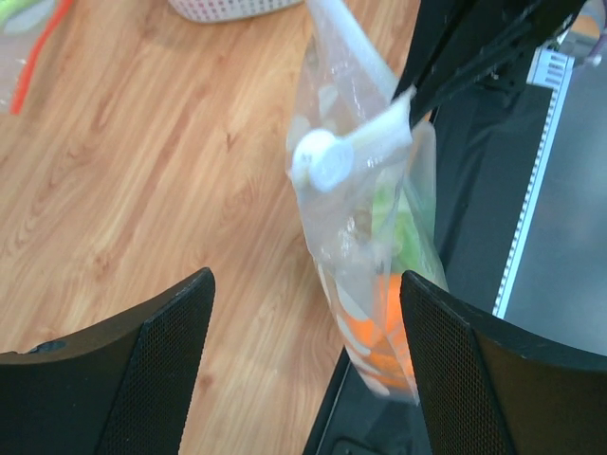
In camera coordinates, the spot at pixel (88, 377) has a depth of 64 millimeters.
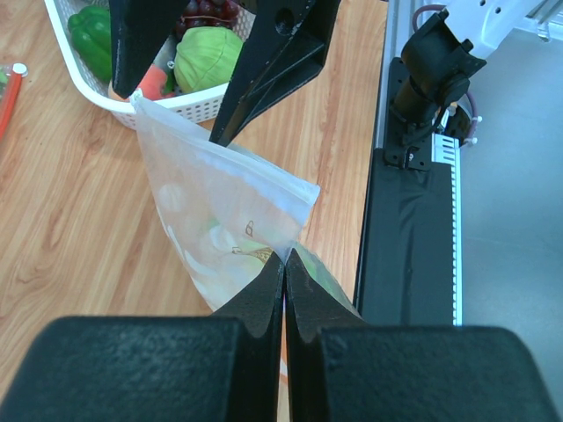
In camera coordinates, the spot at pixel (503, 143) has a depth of 529 millimeters.
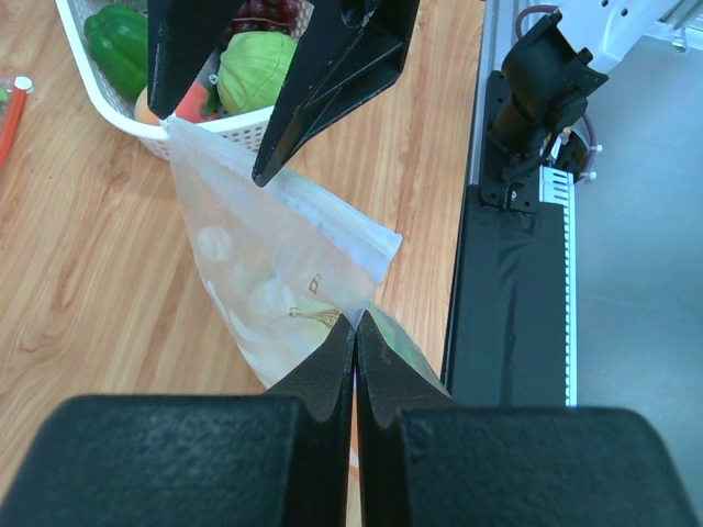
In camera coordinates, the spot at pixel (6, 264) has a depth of 391 millimeters.
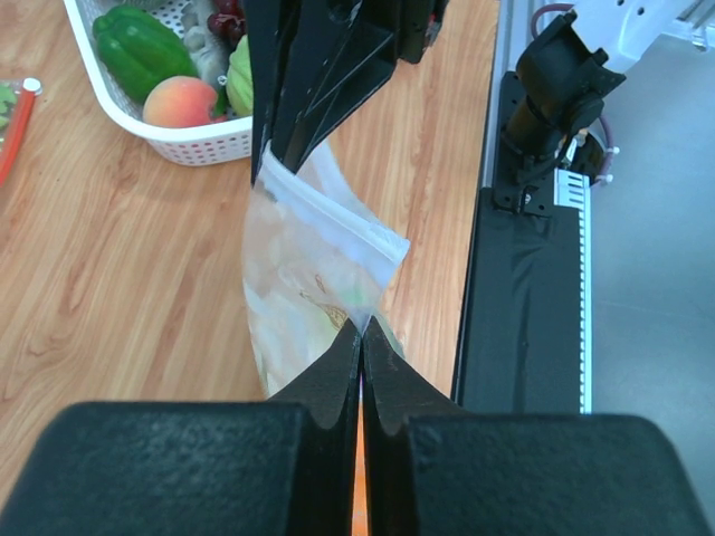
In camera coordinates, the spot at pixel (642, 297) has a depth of 468 millimeters.
